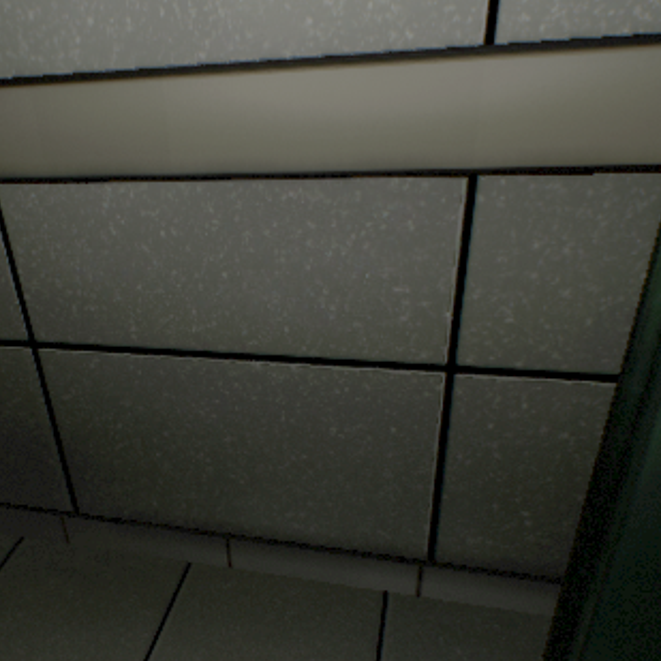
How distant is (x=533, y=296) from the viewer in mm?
1305

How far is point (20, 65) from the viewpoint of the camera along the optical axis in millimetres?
1248

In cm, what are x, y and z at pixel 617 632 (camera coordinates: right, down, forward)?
(51, 56, 129)

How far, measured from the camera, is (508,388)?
4.54ft

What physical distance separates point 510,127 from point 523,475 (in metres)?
0.69

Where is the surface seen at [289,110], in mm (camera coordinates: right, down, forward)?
(-76, -345, 1176)

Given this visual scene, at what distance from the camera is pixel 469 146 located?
117 cm

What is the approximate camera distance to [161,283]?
1390mm

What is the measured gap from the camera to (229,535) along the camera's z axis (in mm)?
1644

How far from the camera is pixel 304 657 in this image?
1.43 meters

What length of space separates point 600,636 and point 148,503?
3.36 ft

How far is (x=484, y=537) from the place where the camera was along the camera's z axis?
5.06 ft

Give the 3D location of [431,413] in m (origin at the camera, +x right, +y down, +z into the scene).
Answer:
(0.19, 0.18, 1.43)

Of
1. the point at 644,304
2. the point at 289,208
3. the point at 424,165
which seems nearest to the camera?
the point at 644,304

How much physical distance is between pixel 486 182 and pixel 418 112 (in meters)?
0.17

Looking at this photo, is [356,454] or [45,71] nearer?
[45,71]

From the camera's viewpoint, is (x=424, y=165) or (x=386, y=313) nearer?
(x=424, y=165)

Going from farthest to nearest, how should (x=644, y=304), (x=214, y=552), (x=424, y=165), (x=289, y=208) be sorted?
(x=214, y=552) > (x=289, y=208) > (x=424, y=165) > (x=644, y=304)

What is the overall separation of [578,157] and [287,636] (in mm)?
1097

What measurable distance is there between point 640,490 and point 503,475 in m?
0.34

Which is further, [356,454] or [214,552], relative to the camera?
[214,552]

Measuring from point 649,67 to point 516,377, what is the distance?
529mm

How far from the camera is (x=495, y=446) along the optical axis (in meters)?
1.44
